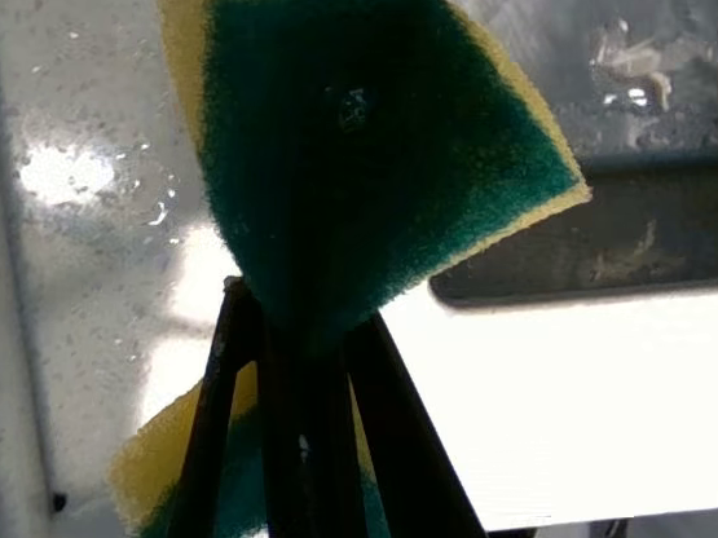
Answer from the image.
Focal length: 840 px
Find the depth of the spot at pixel (83, 206). Measure in cm.
roughly 30.8 centimeters
Compute the depth of the spot at pixel (691, 154) in camera coordinates. Measure in cm.
roughly 58.9 centimeters
camera distance: the spot at pixel (56, 393) less than the spot at pixel (573, 497)?
yes
I'd like to know which is nearer the camera: the spot at pixel (710, 197) or the spot at pixel (51, 472).
the spot at pixel (51, 472)
Guess how far the spot at pixel (531, 378) is from the lens. Measure in cm.
roughly 35.7 centimeters
For the log: distance between the spot at pixel (531, 378) and the spot at pixel (83, 206) (cm)?
roughly 19.2 centimeters
